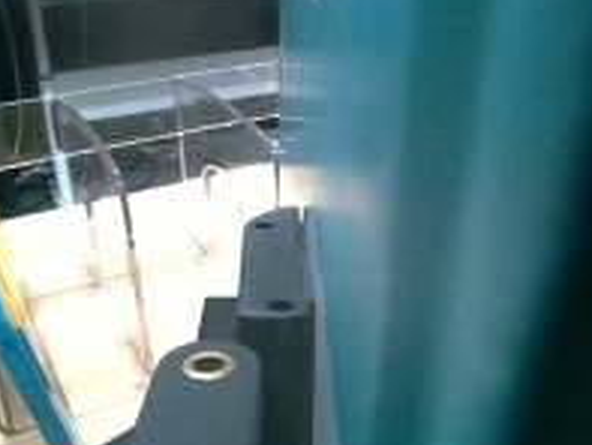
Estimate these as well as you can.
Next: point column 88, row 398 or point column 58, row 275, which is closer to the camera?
Going with point column 88, row 398.
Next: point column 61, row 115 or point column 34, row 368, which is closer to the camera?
Going with point column 34, row 368.
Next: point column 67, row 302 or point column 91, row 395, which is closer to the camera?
Going with point column 91, row 395.
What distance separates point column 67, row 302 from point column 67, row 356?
About 5.7 cm apart.
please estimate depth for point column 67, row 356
Looks like 37.3 cm.
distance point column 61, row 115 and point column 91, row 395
Straight line: 16.9 cm.
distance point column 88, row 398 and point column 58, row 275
About 12.8 cm, straight-line.
